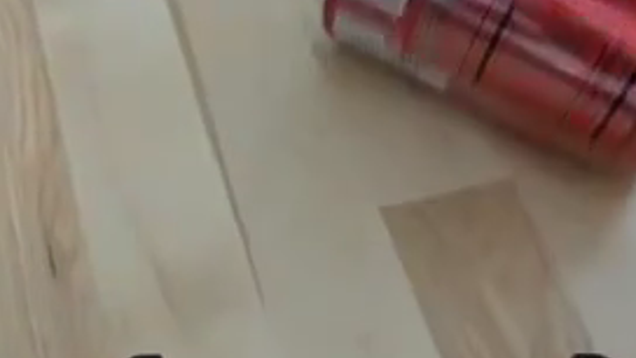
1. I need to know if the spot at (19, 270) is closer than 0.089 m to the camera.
Nope
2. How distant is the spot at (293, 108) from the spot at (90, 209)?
They're about 0.075 m apart.
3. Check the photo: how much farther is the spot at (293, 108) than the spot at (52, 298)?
Close to 0.052 m.
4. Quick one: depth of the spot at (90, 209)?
Depth: 0.221 m.
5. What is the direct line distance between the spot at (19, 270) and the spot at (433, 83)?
It comes to 0.139 m.
